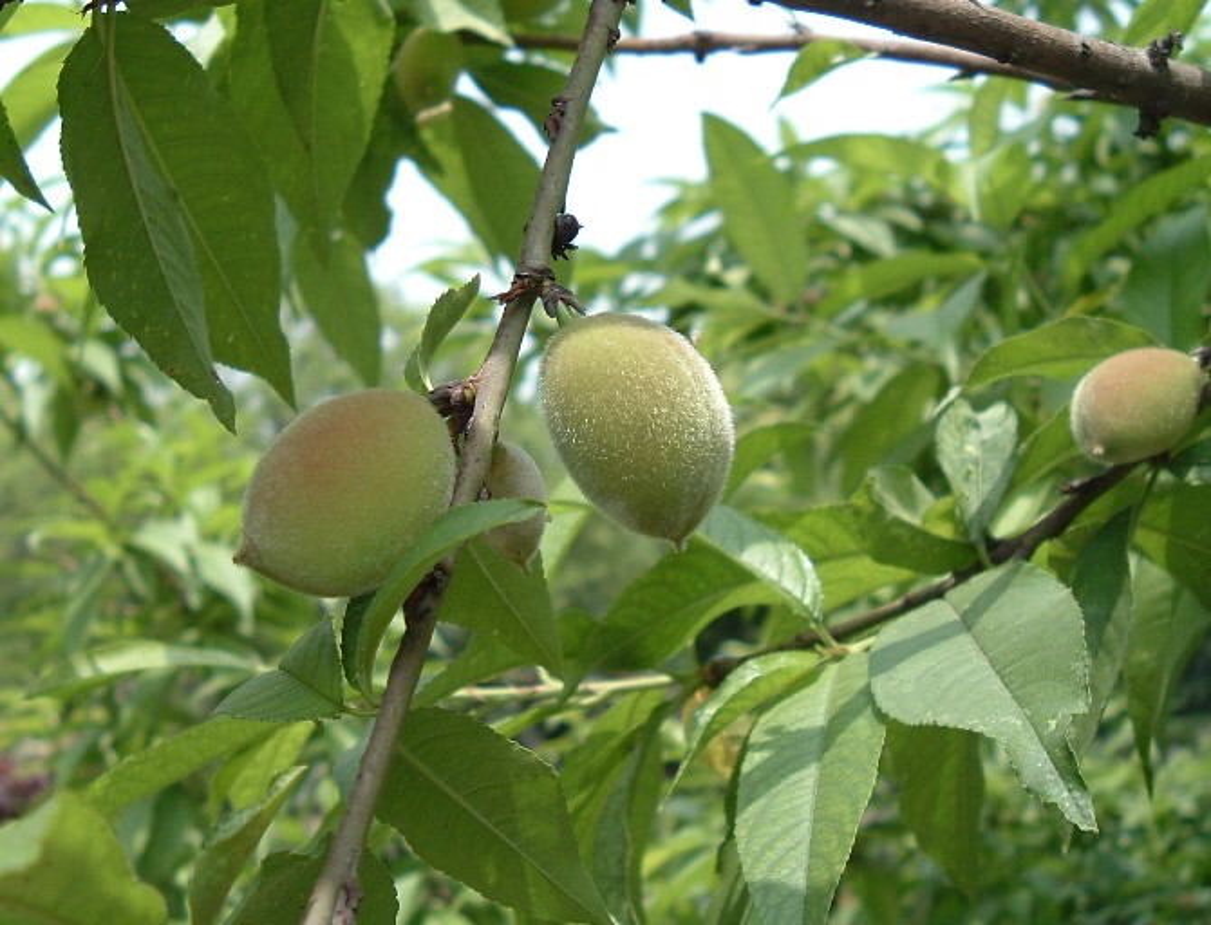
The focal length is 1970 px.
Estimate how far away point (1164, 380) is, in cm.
39.8
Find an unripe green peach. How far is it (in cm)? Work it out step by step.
Location: (638, 421)
Edge pixels: (581, 320), (694, 526)
Size in pixels = √((694 - 581)² + (526 - 320)²) = 235 px
Physical size ≈ 4.1 cm
Depth = focal length · physical size / size in pixels = 1970 · 4.1 / 235 = 34.4 cm
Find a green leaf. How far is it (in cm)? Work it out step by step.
Location: (140, 192)
Edge pixels: (107, 18), (226, 427)
Size in pixels = √((226 - 107)² + (427 - 18)²) = 426 px
Physical size ≈ 7.6 cm
Depth = focal length · physical size / size in pixels = 1970 · 7.6 / 426 = 35.1 cm
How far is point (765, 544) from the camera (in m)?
0.425
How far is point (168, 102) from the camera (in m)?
0.368
